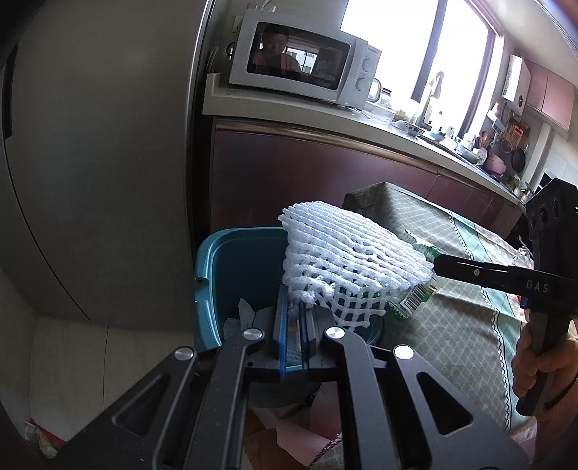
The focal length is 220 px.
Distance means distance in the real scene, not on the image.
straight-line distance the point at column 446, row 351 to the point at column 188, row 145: 466 mm
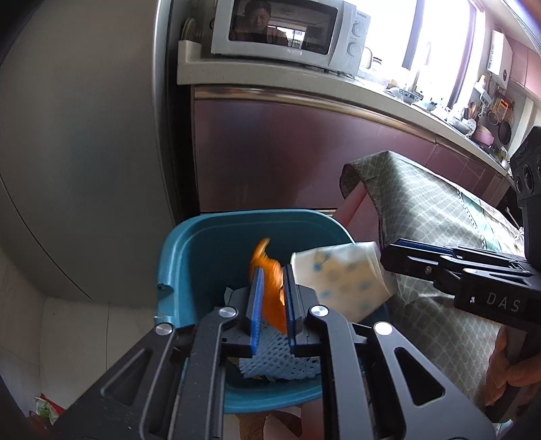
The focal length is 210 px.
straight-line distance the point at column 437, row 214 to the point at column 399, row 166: 103 mm
